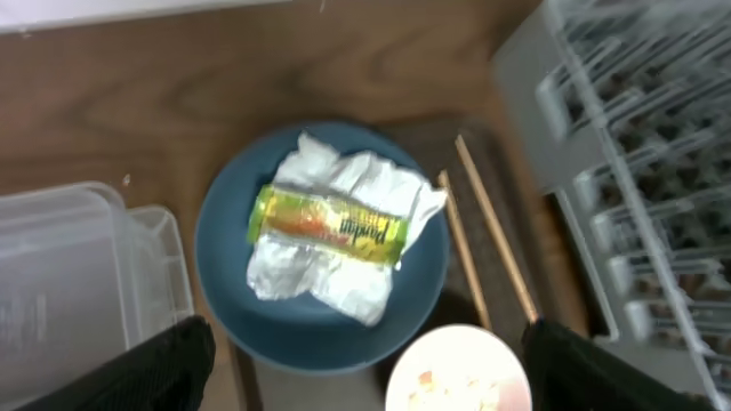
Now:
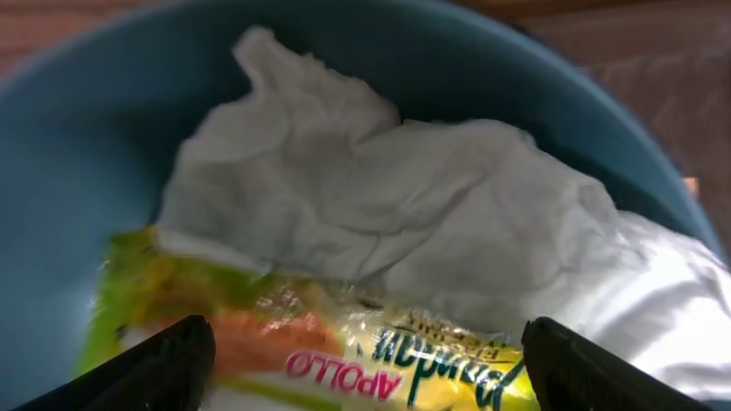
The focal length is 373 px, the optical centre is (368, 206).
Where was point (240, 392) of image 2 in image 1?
[296, 240]
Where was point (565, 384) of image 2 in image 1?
on the gripper
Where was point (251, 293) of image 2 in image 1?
[298, 211]
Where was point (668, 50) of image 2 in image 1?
[427, 137]
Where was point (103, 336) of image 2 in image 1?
[252, 227]
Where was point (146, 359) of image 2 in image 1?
on the gripper
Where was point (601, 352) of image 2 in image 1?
on the gripper
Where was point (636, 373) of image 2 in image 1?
on the gripper
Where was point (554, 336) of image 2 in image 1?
on the gripper
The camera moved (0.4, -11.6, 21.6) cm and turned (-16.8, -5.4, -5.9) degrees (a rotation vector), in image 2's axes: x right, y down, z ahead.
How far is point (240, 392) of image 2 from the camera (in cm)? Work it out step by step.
In image 1: (296, 240)
Lens distortion: small
Without the rotation = (296, 240) rotated by (16.8, 5.4, 5.9) degrees = (334, 124)
Shift in y = 124 - 392 = -268 px
Pixels from centre = 124 - 206 = -82 px
Depth = (focal length × move down - pixels from centre × move ahead) / shift = (373 × (-11.6) - (-82) × 21.6) / (-268) = (-4326.8 - (-1771.2)) / (-268) = -2555.6 / (-268) = 9.5 cm
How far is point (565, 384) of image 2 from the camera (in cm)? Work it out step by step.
In image 1: it moves with the camera, so can't triangulate
Depth ≈ 7.4 cm
